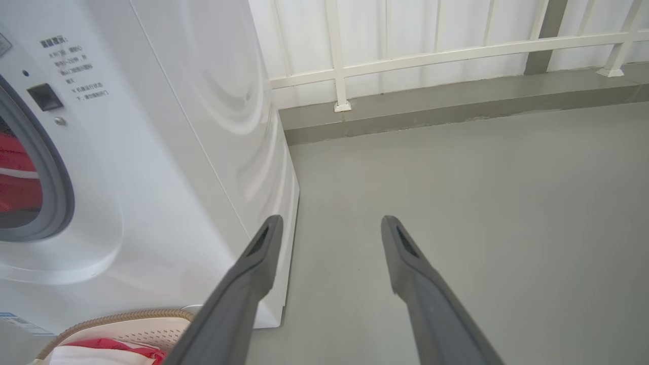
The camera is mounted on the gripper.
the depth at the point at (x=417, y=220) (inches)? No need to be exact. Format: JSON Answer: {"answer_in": 24}
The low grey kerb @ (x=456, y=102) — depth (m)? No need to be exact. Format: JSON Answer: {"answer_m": 0.94}
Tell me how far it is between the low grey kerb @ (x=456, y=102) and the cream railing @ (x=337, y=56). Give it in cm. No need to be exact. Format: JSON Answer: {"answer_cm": 48}
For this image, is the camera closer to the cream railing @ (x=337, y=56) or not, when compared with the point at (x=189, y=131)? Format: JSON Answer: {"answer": false}
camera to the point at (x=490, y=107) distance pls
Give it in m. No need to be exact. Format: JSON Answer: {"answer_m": 0.90}
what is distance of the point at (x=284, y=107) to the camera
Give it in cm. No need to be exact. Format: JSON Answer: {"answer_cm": 108}
